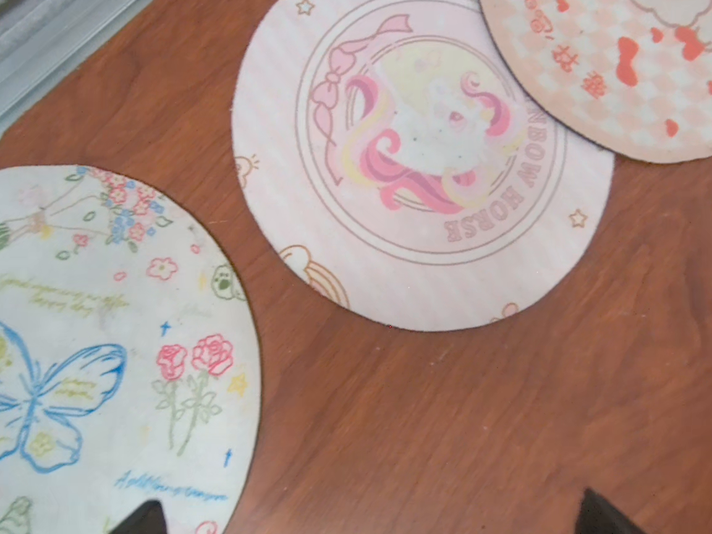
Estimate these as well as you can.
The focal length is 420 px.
Q: Suppose the planner mirrors the frame horizontally. Which side, right or left, holds the butterfly coaster located at (28, 364)?
Options: right | left
A: right
Q: If the butterfly coaster located at (28, 364) were pushed directly toward the centre of the photo, which way would it move in the image, left or right?
Options: left | right
A: right
